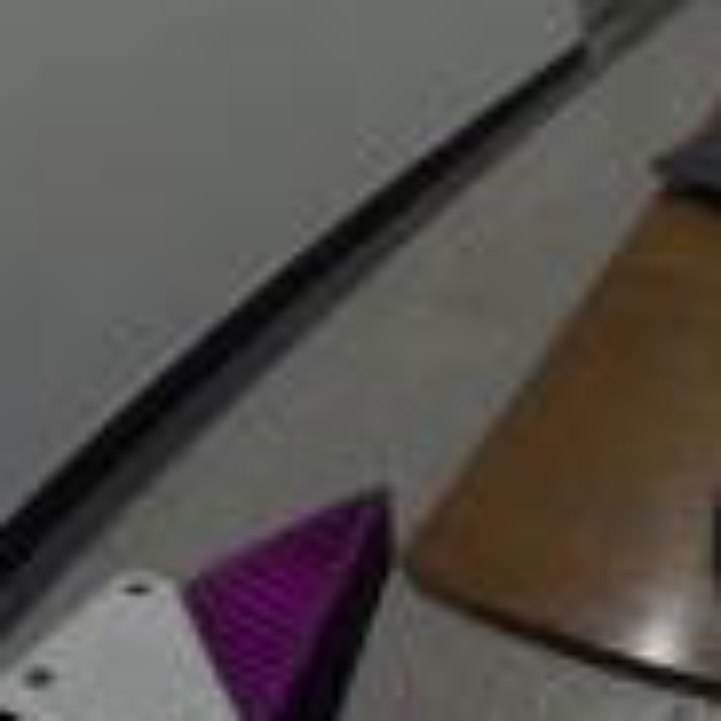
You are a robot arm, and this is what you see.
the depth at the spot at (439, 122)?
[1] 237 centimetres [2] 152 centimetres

1

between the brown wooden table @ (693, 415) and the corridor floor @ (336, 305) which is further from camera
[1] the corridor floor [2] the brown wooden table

1

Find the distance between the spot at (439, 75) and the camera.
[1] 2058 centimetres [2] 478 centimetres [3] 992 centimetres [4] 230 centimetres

4

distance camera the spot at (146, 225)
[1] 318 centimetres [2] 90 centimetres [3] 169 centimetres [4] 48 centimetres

3

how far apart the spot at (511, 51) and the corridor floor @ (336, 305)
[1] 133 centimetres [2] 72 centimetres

1

